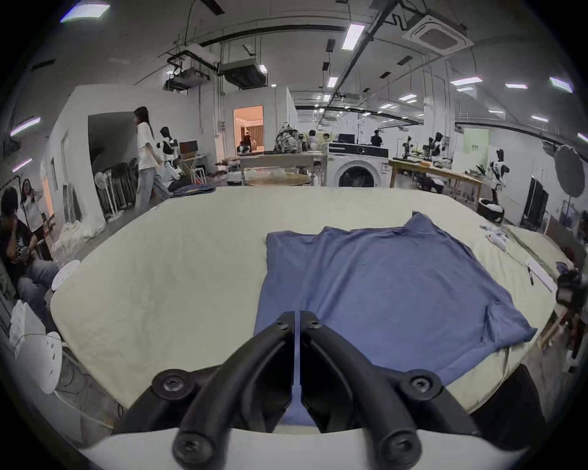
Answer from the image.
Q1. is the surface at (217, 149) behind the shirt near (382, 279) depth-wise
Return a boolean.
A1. true

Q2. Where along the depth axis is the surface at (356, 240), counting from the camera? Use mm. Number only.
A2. 466

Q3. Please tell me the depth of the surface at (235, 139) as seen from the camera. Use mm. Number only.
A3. 5495

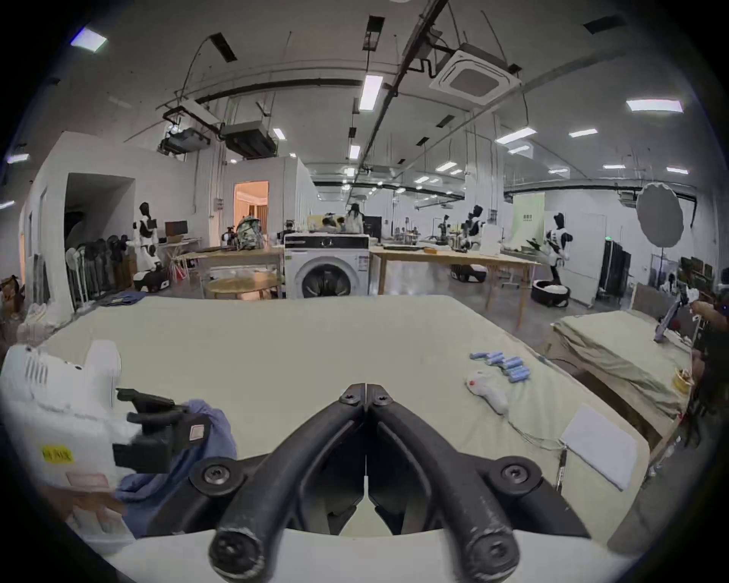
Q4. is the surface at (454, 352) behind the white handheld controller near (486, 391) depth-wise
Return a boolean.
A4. true

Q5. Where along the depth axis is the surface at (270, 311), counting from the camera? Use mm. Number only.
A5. 815

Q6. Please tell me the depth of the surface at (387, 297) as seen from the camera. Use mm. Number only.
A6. 1033

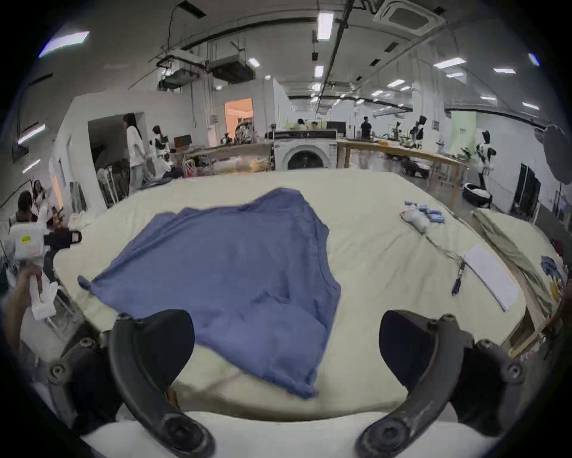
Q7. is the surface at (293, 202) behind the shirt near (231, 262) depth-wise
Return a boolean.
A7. true

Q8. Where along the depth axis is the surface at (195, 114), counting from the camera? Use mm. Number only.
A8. 4638

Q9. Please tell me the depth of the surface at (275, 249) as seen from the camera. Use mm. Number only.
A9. 364

